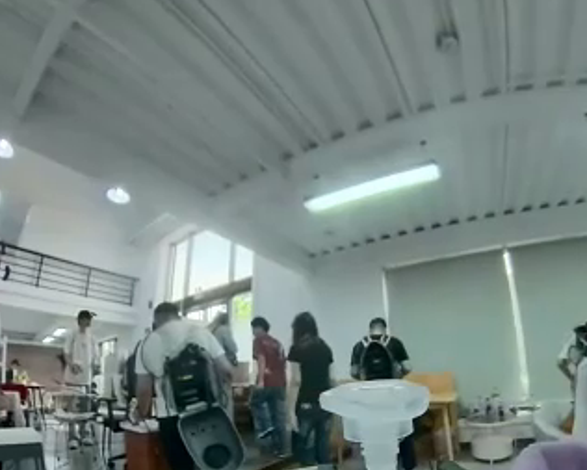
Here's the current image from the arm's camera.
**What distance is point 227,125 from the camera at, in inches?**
About 93 inches.

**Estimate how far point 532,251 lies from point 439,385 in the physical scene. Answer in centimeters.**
About 219 centimeters.

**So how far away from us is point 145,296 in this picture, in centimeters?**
About 685 centimeters.

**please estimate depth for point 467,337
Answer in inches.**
About 116 inches.

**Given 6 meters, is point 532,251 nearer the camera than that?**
Yes.

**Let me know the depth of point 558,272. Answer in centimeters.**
About 255 centimeters.

